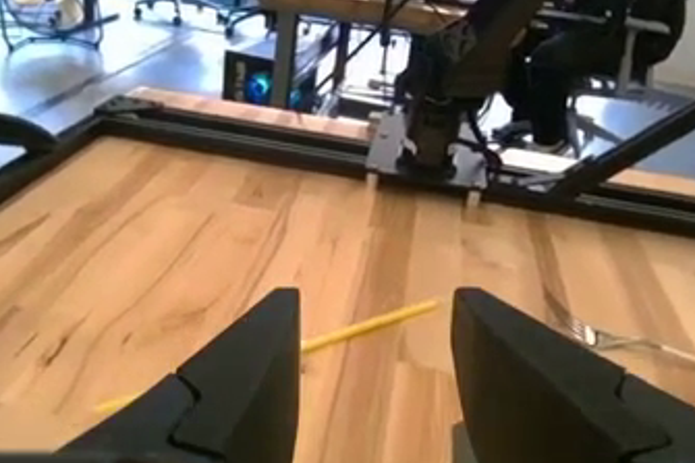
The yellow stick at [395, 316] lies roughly 40.5cm from the fingertips.
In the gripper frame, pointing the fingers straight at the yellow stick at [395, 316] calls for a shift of 4.5cm to the right and 19.5cm down.
